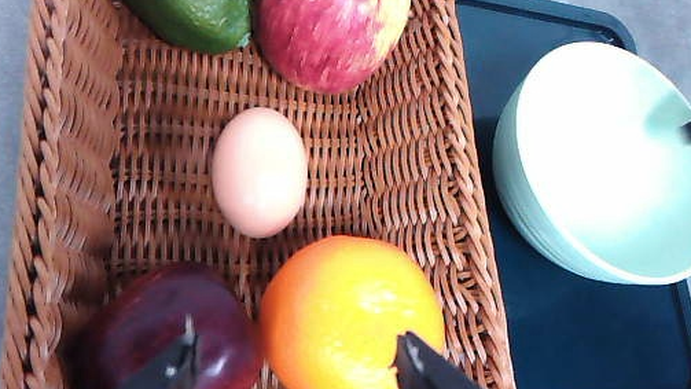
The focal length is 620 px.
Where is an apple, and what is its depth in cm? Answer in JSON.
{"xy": [334, 3], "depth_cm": 27.5}
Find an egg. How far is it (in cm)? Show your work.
Pixel: (261, 161)
Edge pixels: (259, 107), (259, 237)
Size in pixels = 237 − 107 = 130 px
Actual size ≈ 5.9 cm
Distance from the camera = focal length × actual size / size in pixels = 620 × 5.9 / 130 = 28.1 cm
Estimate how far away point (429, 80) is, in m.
0.317
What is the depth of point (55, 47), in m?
0.241
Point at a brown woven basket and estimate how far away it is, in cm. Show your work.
Pixel: (127, 110)
Edge pixels: (19, 169), (470, 121)
Size in pixels = √((470 − 19)² + (169 − 121)²) = 454 px
Actual size ≈ 20.1 cm
Distance from the camera = focal length × actual size / size in pixels = 620 × 20.1 / 454 = 27.4 cm
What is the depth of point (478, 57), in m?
0.404
